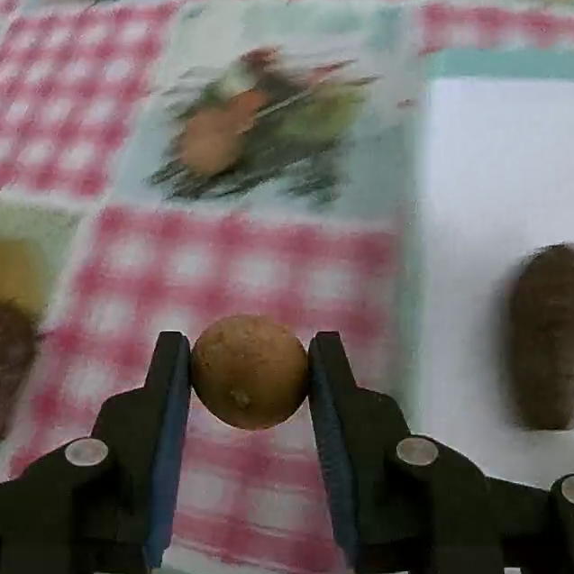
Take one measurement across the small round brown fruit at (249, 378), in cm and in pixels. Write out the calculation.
True size ≈ 2.6 cm
Edges: (249, 314), (249, 431)
Apparent size = 431 - 314 = 117 px
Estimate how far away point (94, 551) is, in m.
0.066
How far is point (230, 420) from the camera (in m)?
0.114
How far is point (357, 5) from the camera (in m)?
0.256
